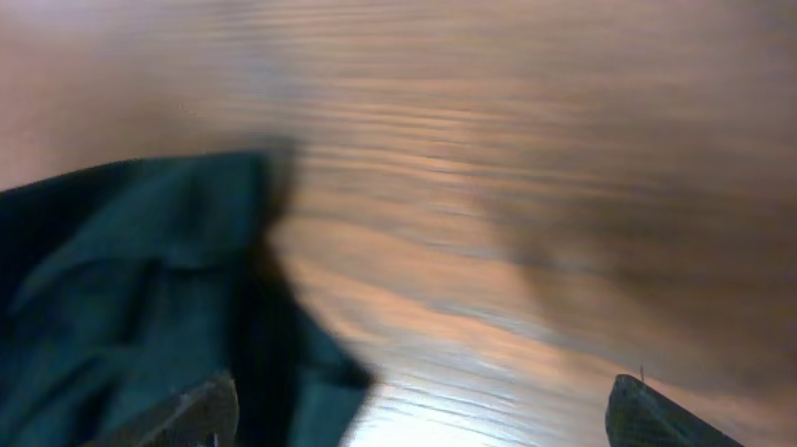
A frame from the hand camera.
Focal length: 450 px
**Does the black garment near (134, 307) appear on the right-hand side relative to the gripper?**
no

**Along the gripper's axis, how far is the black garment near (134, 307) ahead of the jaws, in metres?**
~0.120 m

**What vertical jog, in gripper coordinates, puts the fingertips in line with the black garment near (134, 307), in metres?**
down 0.052 m

